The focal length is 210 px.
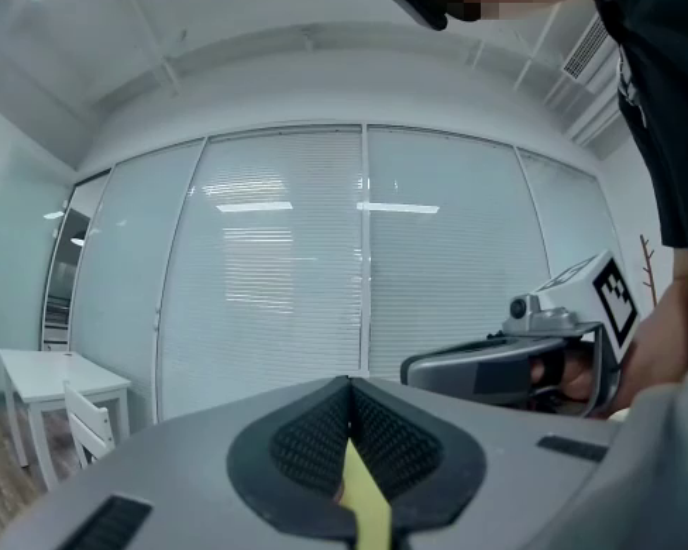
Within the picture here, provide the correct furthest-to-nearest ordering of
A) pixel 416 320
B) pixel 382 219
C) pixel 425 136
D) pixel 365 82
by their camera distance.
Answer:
pixel 365 82, pixel 425 136, pixel 382 219, pixel 416 320

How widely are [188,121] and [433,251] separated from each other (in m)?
2.124

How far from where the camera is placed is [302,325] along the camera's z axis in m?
0.974

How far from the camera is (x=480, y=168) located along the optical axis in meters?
1.151

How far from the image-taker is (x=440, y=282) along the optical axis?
99.9 centimetres

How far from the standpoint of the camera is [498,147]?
1.197m

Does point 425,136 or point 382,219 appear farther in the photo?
point 425,136

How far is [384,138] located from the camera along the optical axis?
1.209 meters

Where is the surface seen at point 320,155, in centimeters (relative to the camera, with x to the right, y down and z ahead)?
(-14.3, -72.7, 118.9)

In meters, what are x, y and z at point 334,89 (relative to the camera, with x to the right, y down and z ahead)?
(-0.074, -1.420, 1.317)

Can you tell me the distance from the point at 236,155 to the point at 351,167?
779 mm

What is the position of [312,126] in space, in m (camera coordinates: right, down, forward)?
(-0.213, -0.988, 1.232)

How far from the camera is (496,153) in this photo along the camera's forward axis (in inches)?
46.63

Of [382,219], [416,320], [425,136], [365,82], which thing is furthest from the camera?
[365,82]

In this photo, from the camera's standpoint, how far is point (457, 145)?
1194mm

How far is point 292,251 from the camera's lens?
3.459ft

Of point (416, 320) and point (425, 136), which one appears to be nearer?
point (416, 320)

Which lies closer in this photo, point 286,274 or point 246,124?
point 286,274

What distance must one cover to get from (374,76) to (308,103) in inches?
25.22

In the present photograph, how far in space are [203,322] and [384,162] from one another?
1.345m

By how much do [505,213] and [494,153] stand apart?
50.5cm

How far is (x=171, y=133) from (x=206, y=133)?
44.4cm

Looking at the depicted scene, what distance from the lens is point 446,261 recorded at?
1021 mm
